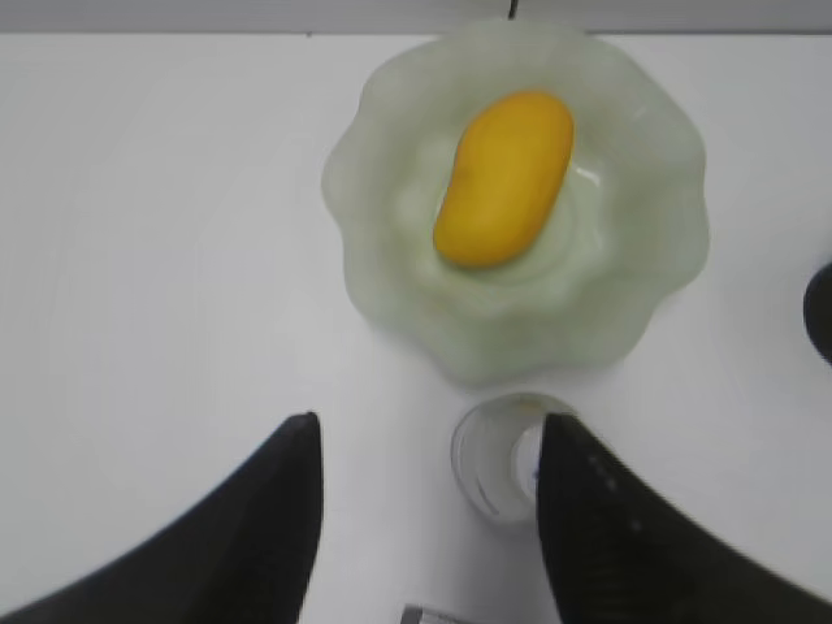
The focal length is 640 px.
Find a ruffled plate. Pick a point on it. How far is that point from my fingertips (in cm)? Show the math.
Where the fingertips would meet: pixel (430, 476), depth ≈ 12.0 cm
Ruffled plate: pixel (655, 281), depth ≈ 33.5 cm
Forward = object depth - fingertip depth = 33.5 - 12.0 = 21.5 cm
Right of the fingertips ≈ 12.2 cm
Down from the fingertips ≈ -3.9 cm
Total distance = √(forward² + right² + down²) = √(21.5² + 12.2² + (-3.9)²) = 25.0 cm
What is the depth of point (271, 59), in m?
0.42
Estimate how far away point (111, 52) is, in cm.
41.9
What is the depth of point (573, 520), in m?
0.10
